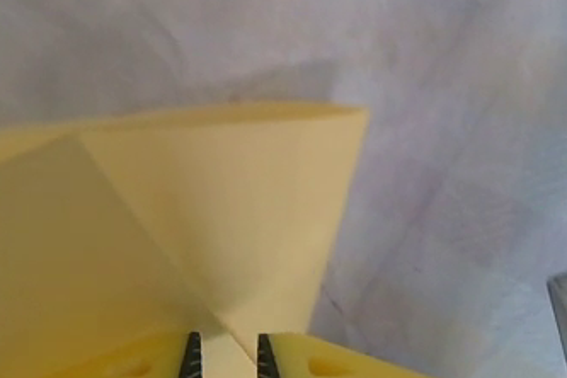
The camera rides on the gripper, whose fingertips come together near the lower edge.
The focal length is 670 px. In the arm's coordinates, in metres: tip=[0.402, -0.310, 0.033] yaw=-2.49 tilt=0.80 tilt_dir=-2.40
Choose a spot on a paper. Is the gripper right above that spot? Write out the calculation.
Paper: pixel (50, 246)
Going straight down, the gripper lands at: (182, 333)
Error right in the picture ≈ -0.019 m
Error up in the picture ≈ 0.023 m
Picture right, in the arm's axes = (cos(yaw), sin(yaw)) = (cos(-2.49), sin(-2.49)) = (-0.795, -0.606)
Picture up, in the arm's axes = (-sin(yaw), cos(yaw)) = (0.606, -0.795)
Move = error right × picture right + error up × picture up = -0.019 × (-0.795, -0.606) + 0.023 × (0.606, -0.795) = (0.029, -0.007) m
New position = tip + move = (0.402, -0.310) + (0.029, -0.007) = (0.431, -0.317) m
Distance to move = √(0.029² + (-0.007)²) = 0.030 m
Lined up (within 0.02 m)? 0.030 ≥ 0.02, so no
